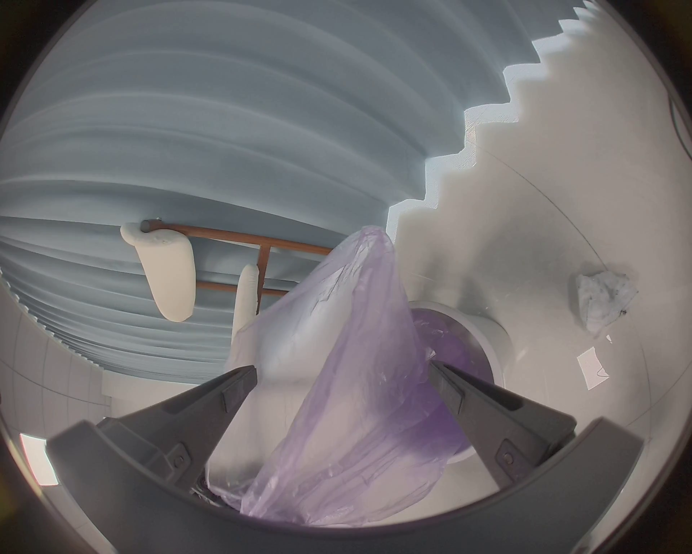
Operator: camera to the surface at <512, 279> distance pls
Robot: about 0.305 metres
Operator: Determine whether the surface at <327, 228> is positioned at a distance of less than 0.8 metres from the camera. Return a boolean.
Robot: true
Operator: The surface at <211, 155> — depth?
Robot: about 0.326 metres
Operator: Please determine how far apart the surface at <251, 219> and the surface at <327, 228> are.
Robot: about 0.225 metres
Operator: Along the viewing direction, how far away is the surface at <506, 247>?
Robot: about 0.322 metres
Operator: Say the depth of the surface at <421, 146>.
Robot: about 0.428 metres
